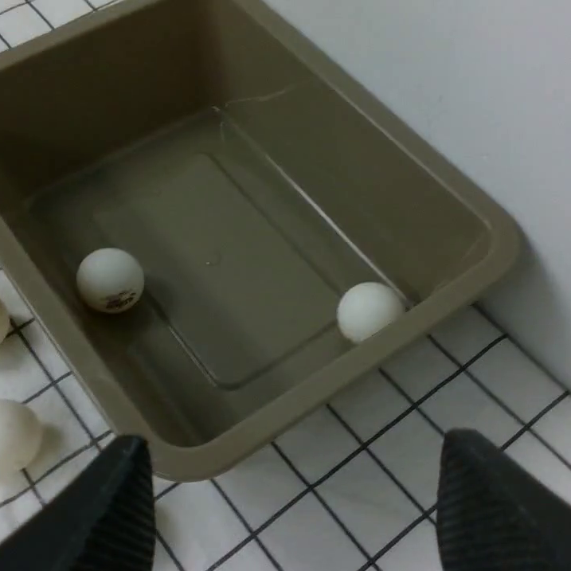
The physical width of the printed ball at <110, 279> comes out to 4.0 centimetres.
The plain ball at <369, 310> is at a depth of 41.0 centimetres.
